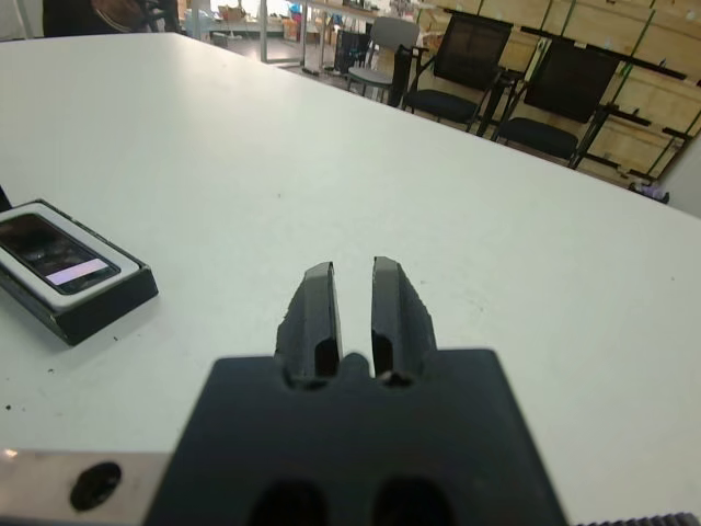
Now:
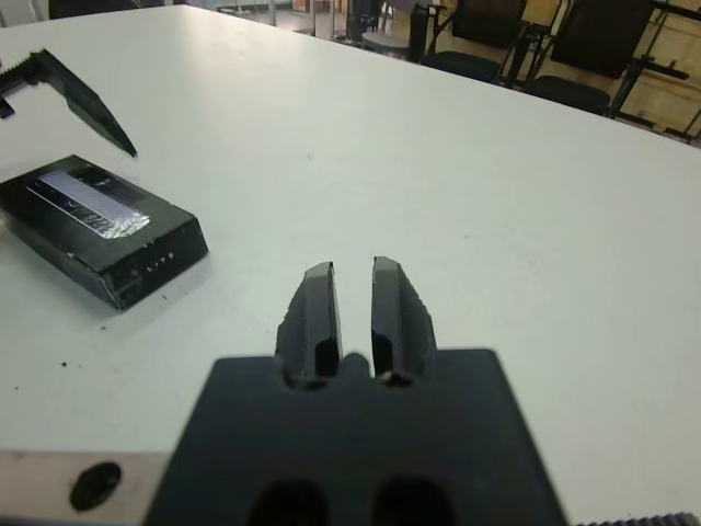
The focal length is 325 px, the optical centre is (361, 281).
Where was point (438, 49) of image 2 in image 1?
[420, 87]
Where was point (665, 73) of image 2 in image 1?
[629, 120]
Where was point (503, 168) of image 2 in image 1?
[462, 214]
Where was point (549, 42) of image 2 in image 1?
[522, 86]
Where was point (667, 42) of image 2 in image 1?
[631, 91]
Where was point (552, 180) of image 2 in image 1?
[507, 227]
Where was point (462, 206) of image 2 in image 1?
[420, 251]
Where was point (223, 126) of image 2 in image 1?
[197, 161]
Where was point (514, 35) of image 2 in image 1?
[490, 79]
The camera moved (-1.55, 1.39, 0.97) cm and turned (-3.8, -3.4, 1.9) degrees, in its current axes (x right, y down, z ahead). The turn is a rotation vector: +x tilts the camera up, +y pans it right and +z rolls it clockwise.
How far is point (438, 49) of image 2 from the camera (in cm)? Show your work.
In image 1: (420, 87)
Lens distortion: small
With the camera's turn undone = (420, 87) rotated by (3.8, 3.4, -1.9) degrees = (436, 51)
Disparity in x = 436 − 438 = -2 px, too small to triangulate
Estimated depth ≈ 223.4 cm
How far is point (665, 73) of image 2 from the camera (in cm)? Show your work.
In image 1: (629, 120)
Lens distortion: too large to triangulate
Estimated depth ≈ 180.5 cm
